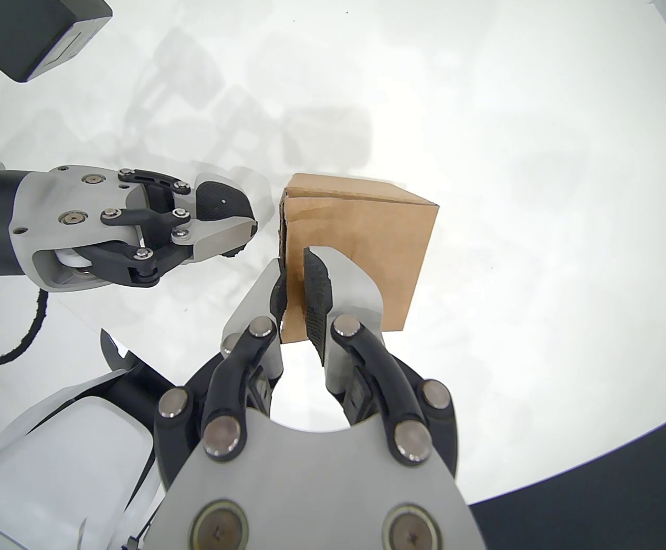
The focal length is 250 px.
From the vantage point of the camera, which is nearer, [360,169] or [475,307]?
[360,169]

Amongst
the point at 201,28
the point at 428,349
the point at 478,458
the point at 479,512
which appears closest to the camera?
the point at 201,28

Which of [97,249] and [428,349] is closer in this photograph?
[97,249]

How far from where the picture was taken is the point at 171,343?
301mm

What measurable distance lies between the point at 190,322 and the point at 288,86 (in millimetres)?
259

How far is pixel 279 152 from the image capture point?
7.69 inches

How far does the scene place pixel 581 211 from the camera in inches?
7.45

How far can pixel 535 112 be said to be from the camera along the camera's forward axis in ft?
0.542

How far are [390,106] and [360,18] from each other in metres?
0.059

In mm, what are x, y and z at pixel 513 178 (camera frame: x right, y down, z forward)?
(138, -74, 186)

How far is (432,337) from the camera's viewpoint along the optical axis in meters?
0.257

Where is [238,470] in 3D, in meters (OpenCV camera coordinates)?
(-0.020, 0.041, 0.051)

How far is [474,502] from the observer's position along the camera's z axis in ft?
1.237

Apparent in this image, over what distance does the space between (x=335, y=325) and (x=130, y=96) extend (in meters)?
0.256

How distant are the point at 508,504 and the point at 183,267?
56.4 cm

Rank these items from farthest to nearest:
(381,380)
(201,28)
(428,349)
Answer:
(428,349)
(201,28)
(381,380)

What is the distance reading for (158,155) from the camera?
20.4 cm

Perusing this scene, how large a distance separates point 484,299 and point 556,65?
7.24 inches

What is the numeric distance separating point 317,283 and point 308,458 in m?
0.065

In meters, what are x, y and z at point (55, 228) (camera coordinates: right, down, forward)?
(-0.125, -0.020, 0.100)

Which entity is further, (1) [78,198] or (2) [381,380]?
(1) [78,198]

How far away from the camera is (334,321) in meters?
0.086

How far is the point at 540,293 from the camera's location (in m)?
0.223
